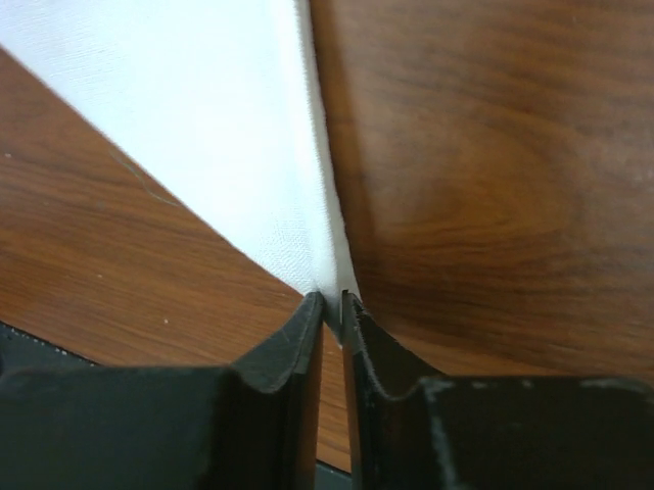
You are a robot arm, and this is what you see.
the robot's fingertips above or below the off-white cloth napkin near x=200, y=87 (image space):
Below.
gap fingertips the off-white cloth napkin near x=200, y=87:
9 centimeters.
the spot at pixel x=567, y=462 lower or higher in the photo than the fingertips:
Lower.
